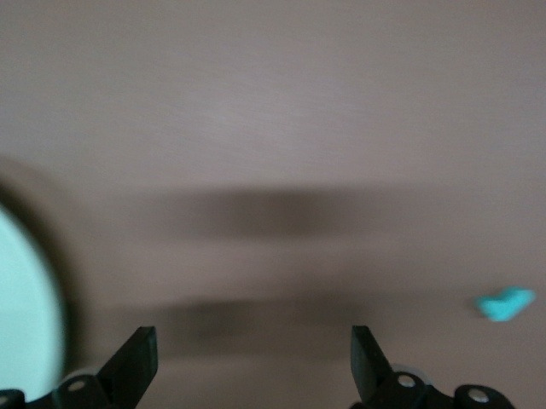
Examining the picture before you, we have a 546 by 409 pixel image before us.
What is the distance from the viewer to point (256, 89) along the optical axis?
18.5 centimetres

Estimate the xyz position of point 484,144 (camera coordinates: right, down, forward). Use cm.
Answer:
(12.1, -3.7, 19.0)

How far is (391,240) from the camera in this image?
19.7 centimetres

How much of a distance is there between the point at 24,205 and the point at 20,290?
0.161 ft

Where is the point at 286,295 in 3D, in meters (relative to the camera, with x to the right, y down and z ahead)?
(0.006, 0.053, 0.201)

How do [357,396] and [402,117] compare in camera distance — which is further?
[357,396]

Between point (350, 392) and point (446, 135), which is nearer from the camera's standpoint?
point (446, 135)

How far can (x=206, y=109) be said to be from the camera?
18.6 centimetres

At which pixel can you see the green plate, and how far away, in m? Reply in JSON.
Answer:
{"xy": [26, 298], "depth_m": 0.188}

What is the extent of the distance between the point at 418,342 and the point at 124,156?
0.211 m

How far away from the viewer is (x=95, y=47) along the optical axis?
180 millimetres

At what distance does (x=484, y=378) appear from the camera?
209 millimetres

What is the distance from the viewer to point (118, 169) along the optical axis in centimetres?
18.9

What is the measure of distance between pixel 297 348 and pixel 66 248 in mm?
151

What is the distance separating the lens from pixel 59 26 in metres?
0.179

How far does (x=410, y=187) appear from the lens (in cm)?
19.3

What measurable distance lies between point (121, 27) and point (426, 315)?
24.4 centimetres
